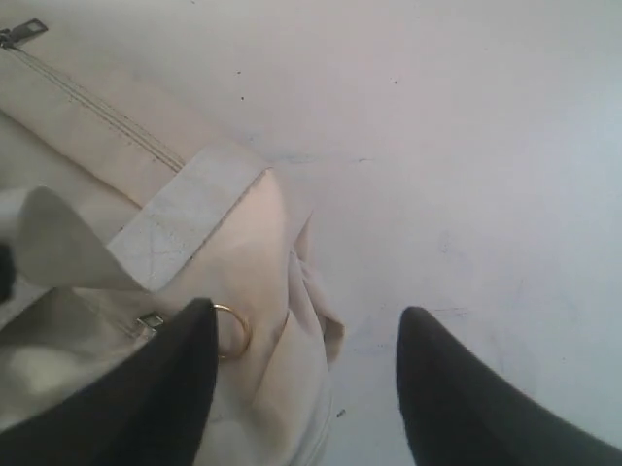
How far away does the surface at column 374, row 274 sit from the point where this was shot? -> Close to 353 millimeters.
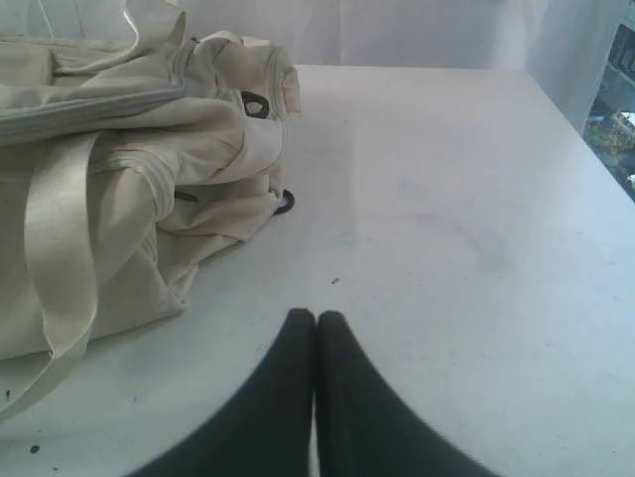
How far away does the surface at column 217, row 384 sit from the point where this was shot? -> Close to 281 millimeters.
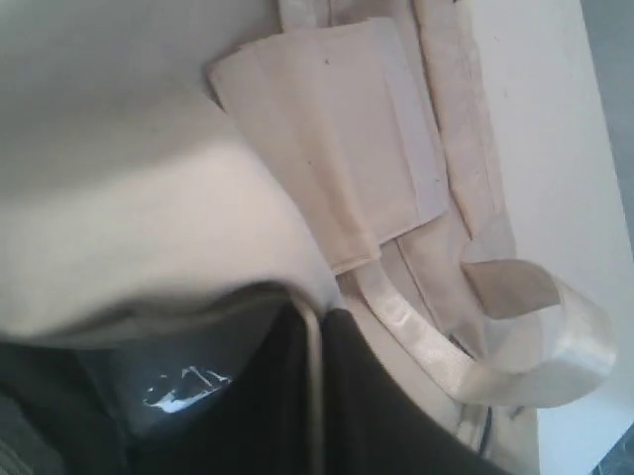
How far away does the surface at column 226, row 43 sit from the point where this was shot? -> Close to 246 millimeters.
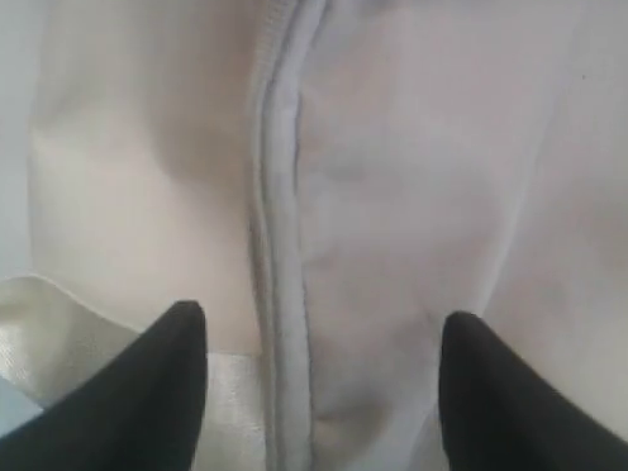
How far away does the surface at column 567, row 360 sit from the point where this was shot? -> Close to 207 millimeters.
